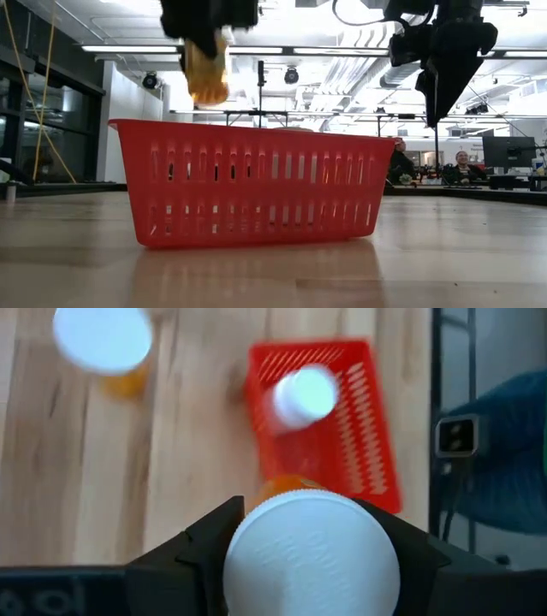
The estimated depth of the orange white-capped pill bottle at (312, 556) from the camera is 67 mm.
